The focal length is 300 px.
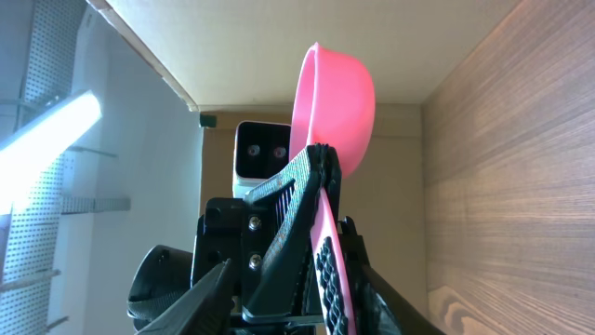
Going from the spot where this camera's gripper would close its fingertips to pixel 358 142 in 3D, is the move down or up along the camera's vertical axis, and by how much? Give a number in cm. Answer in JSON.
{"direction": "up", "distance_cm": 4.6}

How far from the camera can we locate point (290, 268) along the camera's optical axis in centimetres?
12.1

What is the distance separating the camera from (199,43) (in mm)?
647

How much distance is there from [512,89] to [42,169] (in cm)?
201.2

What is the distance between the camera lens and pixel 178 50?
67.6cm

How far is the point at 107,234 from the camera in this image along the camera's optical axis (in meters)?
2.179

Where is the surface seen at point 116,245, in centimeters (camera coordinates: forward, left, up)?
(217.0, 128.9, -56.6)

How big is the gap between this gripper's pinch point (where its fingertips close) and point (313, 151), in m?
0.044

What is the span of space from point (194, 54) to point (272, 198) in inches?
25.48

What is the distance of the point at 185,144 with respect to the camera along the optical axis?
227.8 centimetres

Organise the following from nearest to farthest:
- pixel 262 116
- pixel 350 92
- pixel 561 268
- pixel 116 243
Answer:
pixel 350 92 < pixel 561 268 < pixel 262 116 < pixel 116 243

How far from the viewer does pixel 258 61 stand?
2.366 ft

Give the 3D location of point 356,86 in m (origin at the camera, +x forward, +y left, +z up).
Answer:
(0.134, -0.028, 0.036)

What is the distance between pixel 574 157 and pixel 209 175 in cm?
88.3

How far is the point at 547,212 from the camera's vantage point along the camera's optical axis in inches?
17.80

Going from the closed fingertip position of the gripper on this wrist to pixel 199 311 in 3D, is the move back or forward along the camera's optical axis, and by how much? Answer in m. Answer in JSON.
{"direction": "back", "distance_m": 0.031}

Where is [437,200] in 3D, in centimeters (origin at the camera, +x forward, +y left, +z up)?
(84.6, -40.3, -9.4)

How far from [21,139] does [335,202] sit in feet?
6.340

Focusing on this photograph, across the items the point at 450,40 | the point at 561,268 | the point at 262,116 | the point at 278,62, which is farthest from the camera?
the point at 262,116

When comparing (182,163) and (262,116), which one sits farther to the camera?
(182,163)

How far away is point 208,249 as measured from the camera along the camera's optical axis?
16.4 cm

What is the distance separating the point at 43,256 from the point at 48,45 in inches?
49.40

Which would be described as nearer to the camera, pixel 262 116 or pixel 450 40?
pixel 450 40

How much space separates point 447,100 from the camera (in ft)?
2.614

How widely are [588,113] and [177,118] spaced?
2.320 meters

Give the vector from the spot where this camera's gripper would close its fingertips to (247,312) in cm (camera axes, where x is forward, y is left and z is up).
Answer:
(3.6, 2.0, -2.8)

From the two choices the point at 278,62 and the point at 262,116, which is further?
the point at 262,116
